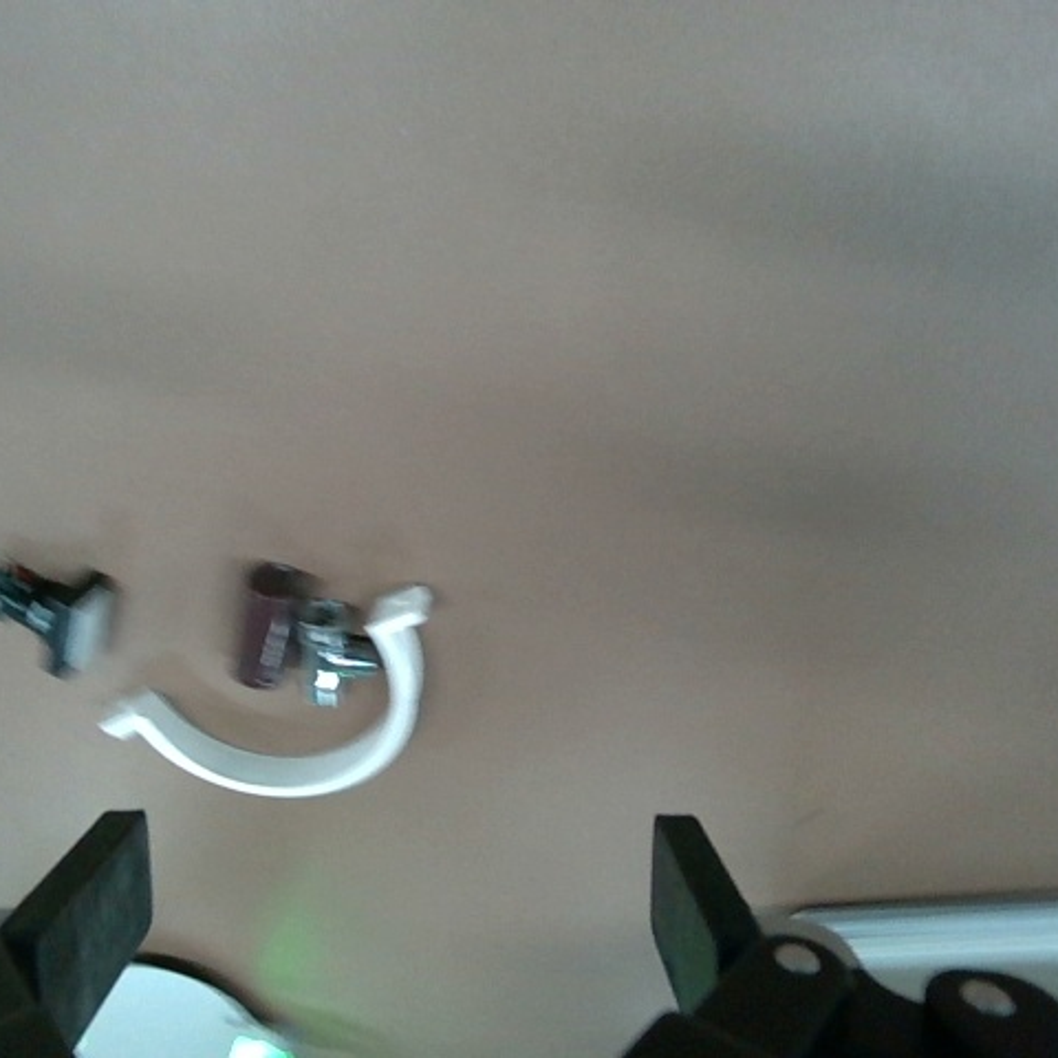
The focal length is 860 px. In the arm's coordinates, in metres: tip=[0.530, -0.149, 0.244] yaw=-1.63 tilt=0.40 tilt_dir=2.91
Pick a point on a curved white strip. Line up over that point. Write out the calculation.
Curved white strip: at (146, 715)
Spot straight below the gripper: (468, 416)
Error right in the picture ~ -0.182 m
Error up in the picture ~ -0.173 m
Picture right, in the arm's axes = (cos(yaw), sin(yaw)) = (cos(-1.63), sin(-1.63)) = (-0.059, -0.998)
Picture up, in the arm's axes = (-sin(yaw), cos(yaw)) = (0.998, -0.059)
Move = error right * picture right + error up * picture up = -0.182 * (-0.059, -0.998) + (-0.173) * (0.998, -0.059) = (-0.162, 0.192) m
New position = tip + move = (0.530, -0.149) + (-0.162, 0.192) = (0.368, 0.043) m
Length of the move = sqrt((-0.162)**2 + 0.192**2) = 0.251 m
Lined up to begin with (within 0.02 m)? 0.251 >= 0.02, so no
